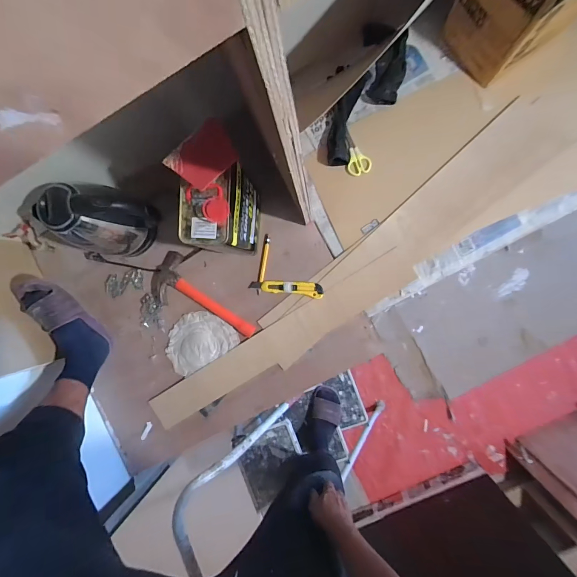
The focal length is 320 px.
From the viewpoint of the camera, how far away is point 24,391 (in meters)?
0.669

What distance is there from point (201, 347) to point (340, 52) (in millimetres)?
735

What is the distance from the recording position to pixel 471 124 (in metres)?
0.680

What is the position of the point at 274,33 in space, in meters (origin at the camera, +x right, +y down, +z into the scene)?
(-0.008, -0.148, 0.186)

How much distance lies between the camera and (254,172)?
713 millimetres

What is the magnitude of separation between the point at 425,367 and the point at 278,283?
104.0cm

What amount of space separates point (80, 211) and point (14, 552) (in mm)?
516

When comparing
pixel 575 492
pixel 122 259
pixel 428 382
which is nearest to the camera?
pixel 122 259

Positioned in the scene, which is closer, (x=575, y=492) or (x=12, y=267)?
(x=12, y=267)

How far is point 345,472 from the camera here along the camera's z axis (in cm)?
111.6

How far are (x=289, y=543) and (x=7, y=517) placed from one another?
0.488 m

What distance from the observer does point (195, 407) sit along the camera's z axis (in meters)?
0.773

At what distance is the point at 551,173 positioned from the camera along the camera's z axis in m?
0.657

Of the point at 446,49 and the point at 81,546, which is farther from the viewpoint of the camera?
the point at 446,49

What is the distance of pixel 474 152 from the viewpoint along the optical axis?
27.26 inches

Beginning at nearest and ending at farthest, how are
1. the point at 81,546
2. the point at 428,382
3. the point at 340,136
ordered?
the point at 81,546 → the point at 340,136 → the point at 428,382

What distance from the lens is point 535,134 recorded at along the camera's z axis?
0.671 metres

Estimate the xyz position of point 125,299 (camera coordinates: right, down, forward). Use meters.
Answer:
(-0.407, 0.028, 0.799)

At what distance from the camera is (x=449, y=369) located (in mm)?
1514

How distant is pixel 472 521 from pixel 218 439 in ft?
3.440

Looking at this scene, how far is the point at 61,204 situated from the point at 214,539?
94.4cm

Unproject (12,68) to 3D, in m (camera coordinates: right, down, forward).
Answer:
(-0.117, -0.093, 0.136)

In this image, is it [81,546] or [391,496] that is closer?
[81,546]
